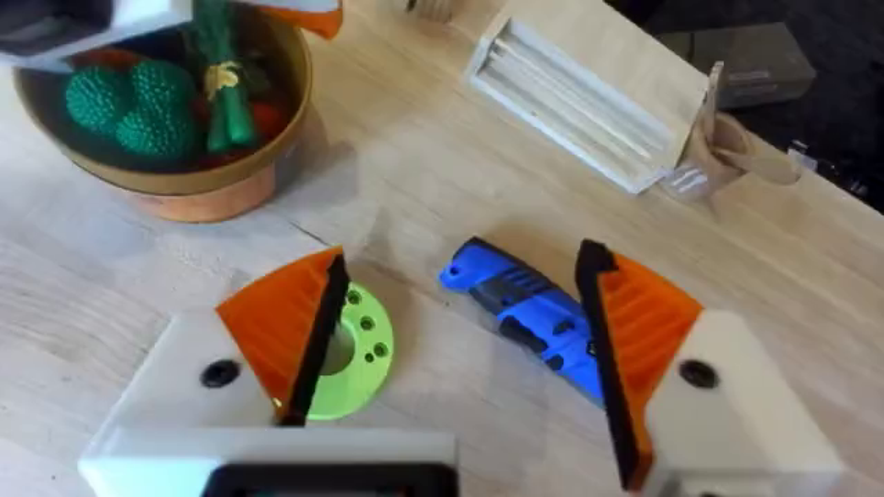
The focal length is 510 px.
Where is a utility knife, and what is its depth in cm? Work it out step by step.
Pixel: (532, 311)
Edge pixels: (518, 344), (559, 288)
Apparent span = √((559 - 518)² + (344 - 288)²) = 69 px
True span ≈ 4.8 cm
Distance = focal length × true span / apparent span = 510 × 4.8 / 69 = 35.5 cm
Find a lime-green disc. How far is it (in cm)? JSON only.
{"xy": [352, 351], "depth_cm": 32.2}
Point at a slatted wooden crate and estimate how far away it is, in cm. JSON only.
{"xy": [594, 102], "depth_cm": 41.9}
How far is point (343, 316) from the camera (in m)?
0.322
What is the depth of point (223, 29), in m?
0.289
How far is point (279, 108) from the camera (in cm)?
32.4
